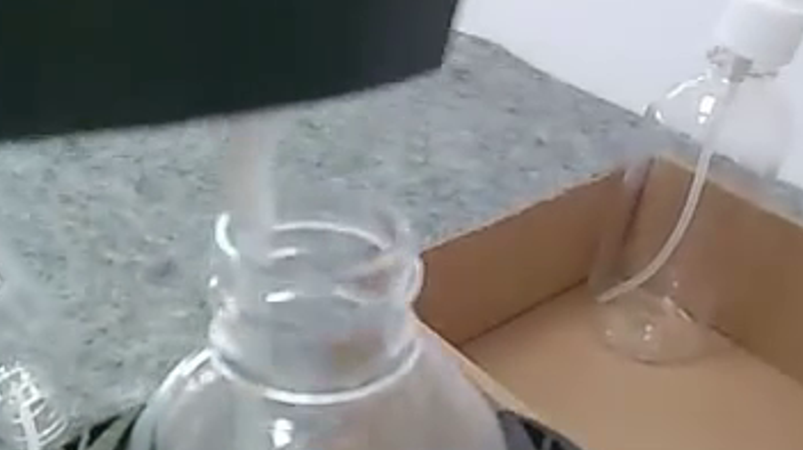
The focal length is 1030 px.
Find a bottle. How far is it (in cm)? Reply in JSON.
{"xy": [724, 124], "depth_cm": 30.9}
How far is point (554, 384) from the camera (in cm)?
33.3
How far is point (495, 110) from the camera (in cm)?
49.9
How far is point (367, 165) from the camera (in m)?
0.438
